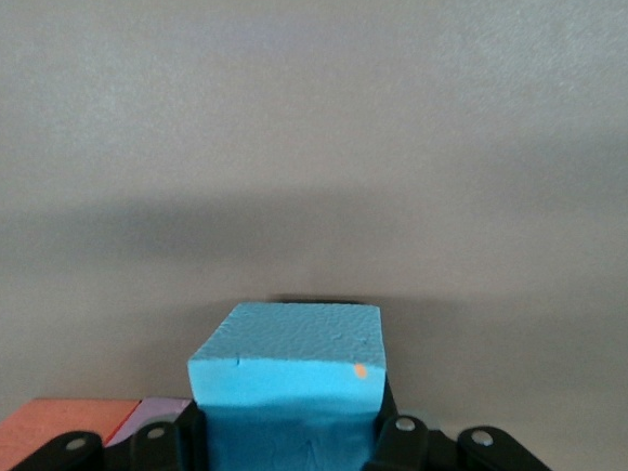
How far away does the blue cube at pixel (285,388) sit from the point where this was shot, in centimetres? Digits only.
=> 11.6
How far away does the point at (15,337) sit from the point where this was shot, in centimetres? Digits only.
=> 21.7
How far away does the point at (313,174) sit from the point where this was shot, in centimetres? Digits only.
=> 17.5
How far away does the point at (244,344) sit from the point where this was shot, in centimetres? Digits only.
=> 12.5
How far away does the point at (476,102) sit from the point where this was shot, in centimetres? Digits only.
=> 16.0
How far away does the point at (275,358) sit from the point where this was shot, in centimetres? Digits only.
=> 11.5
